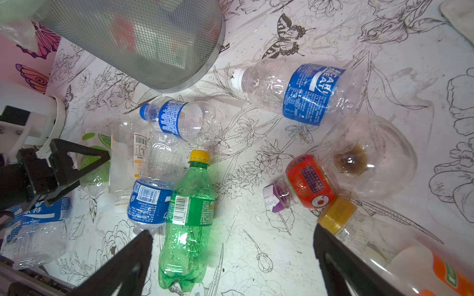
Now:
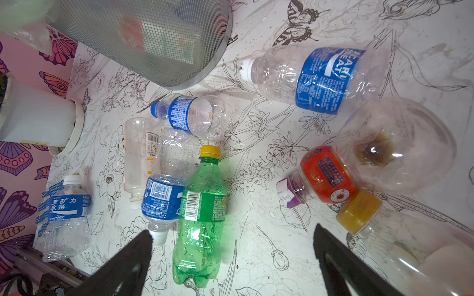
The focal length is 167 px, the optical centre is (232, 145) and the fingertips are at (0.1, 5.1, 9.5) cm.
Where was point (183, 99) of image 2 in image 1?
[174, 103]
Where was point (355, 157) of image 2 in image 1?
[334, 165]
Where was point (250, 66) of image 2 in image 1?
[241, 76]
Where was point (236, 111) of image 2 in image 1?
[226, 118]
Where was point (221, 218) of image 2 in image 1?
[208, 222]
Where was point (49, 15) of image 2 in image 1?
[38, 13]
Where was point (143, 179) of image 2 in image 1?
[129, 182]
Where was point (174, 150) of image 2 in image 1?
[163, 154]
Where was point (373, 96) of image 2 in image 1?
[351, 111]
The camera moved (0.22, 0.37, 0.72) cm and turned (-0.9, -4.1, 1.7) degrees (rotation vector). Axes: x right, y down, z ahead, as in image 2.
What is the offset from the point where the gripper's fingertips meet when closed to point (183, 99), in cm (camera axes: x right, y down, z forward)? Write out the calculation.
Same point in image 1: (174, 103)
Lens distortion: small
Corrected for the turn = (174, 103) rotated by (0.9, 4.1, -1.7) degrees = (186, 103)
Disparity in y = 103 - 99 = 4 px, too small to triangulate
Depth by eye: about 25.8 cm
Right of the camera: about -7.7 cm
Down from the camera: about -6.6 cm
Offset = (right, down, depth) - fingertips = (-7.7, -6.6, 25.8) - (0.1, 5.1, 9.5) = (-7.8, -11.7, 16.3) cm
Between the fingers? no
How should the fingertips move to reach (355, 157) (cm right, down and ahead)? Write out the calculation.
Same point in image 1: (334, 165)
Lens distortion: small
Corrected for the turn = (334, 165) rotated by (0.9, 4.1, -1.7) degrees = (352, 160)
Disparity in x = 352 - 355 = -3 px, too small to triangulate
Depth by eye: about 16.0 cm
Right of the camera = (x - centre x) * depth / focal length = (355 - 232) * 16.0 / 167 = 11.8 cm
Down from the camera = (y - centre y) * depth / focal length = (157 - 145) * 16.0 / 167 = 1.1 cm
Offset = (right, down, depth) - fingertips = (11.8, 1.1, 16.0) - (0.1, 5.1, 9.5) = (11.7, -4.0, 6.5) cm
Between the fingers? no
